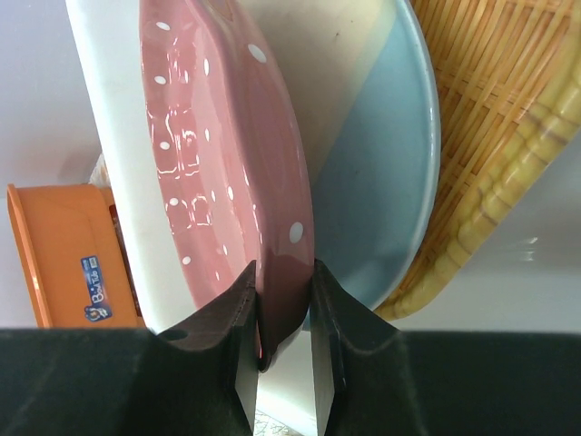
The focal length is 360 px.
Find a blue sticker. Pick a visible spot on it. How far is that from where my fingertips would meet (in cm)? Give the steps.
Where the fingertips would meet: at (287, 268), depth ≈ 14.9 cm
Blue sticker: at (100, 311), depth ≈ 65.4 cm
Forward = object depth − fingertip depth = 65.4 − 14.9 = 50.5 cm
Right of the fingertips ≈ -35.1 cm
Down from the fingertips ≈ 14.5 cm
Distance = √(forward² + right² + down²) = √(50.5² + (-35.1)² + 14.5²) = 63.2 cm
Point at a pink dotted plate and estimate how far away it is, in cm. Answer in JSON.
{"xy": [257, 224], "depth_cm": 10.9}
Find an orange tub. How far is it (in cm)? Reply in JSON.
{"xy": [71, 258], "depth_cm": 63.7}
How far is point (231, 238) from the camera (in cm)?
19.7
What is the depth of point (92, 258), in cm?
66.4
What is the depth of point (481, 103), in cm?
13.1
